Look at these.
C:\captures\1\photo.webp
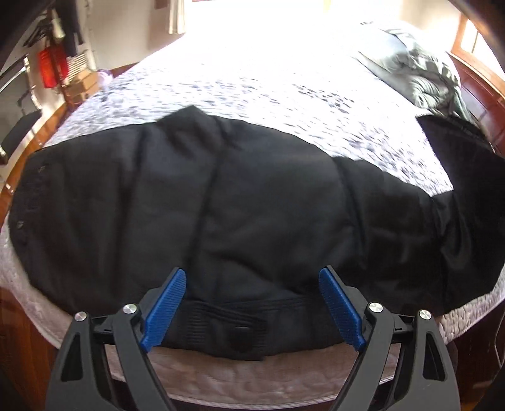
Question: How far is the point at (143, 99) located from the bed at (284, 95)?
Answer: 31 cm

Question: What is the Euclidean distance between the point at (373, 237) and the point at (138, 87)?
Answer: 58 cm

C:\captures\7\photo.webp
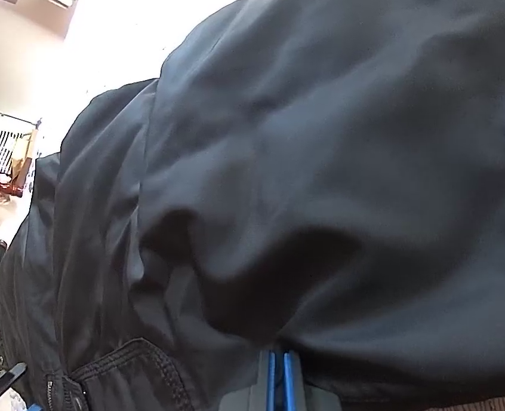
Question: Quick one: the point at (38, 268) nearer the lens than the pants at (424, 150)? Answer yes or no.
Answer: no

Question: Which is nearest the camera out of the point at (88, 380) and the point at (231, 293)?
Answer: the point at (231, 293)

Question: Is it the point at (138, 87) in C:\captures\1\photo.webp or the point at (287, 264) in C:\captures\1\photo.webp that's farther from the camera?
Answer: the point at (138, 87) in C:\captures\1\photo.webp

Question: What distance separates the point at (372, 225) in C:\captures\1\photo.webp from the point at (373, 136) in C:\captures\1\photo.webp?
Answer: 26 cm

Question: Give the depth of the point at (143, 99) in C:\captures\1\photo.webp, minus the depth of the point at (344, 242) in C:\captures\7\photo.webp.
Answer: 22 cm

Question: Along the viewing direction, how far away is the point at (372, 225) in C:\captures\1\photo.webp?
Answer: 17 cm

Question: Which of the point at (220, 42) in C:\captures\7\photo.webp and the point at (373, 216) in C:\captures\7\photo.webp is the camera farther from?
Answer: the point at (220, 42) in C:\captures\7\photo.webp

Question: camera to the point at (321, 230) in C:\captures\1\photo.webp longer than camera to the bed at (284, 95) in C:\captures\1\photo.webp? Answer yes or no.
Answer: no

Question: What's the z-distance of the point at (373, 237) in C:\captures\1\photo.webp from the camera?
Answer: 17 cm

